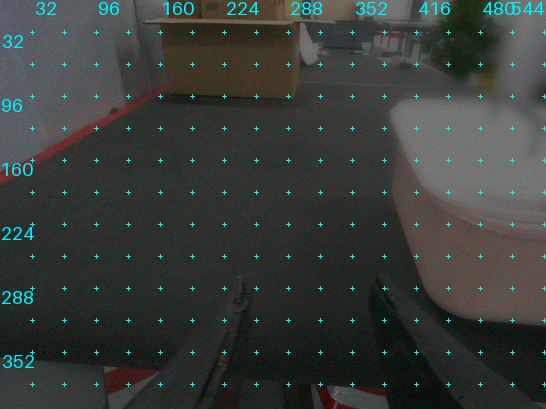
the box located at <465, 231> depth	29.9 centimeters
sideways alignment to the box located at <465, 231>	right: 15.7 centimeters
